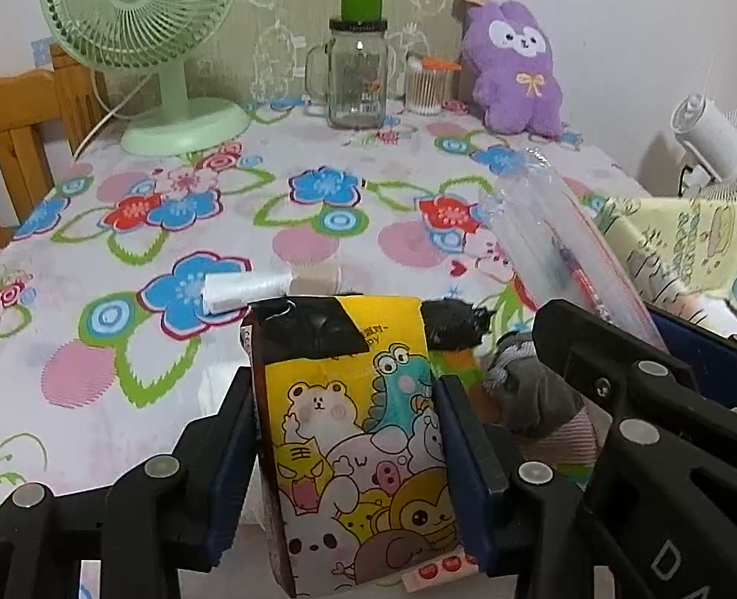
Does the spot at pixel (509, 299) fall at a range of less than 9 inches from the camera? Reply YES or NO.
NO
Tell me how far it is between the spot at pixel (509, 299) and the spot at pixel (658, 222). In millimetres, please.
121
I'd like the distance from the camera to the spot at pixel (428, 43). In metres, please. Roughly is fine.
0.62
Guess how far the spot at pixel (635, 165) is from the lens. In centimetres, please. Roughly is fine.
82
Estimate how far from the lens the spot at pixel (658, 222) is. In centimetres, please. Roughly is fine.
25
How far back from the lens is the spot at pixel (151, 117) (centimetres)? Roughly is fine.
53
